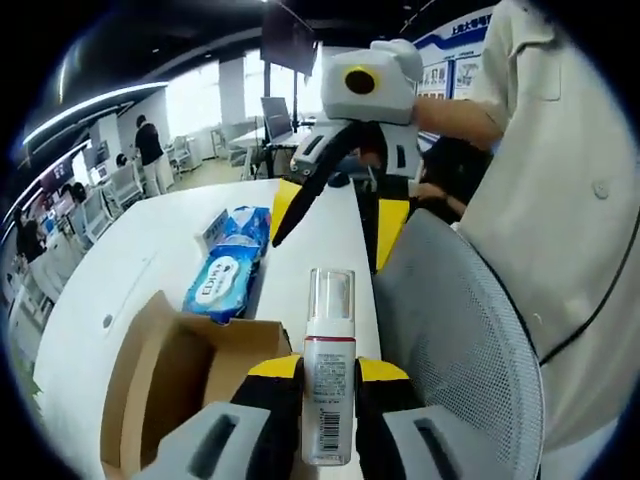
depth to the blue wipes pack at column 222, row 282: 32.0 cm.
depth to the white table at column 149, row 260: 42.0 cm.
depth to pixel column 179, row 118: 293.7 cm.
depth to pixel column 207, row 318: 21.4 cm.
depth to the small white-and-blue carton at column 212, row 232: 42.7 cm.
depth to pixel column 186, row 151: 320.2 cm.
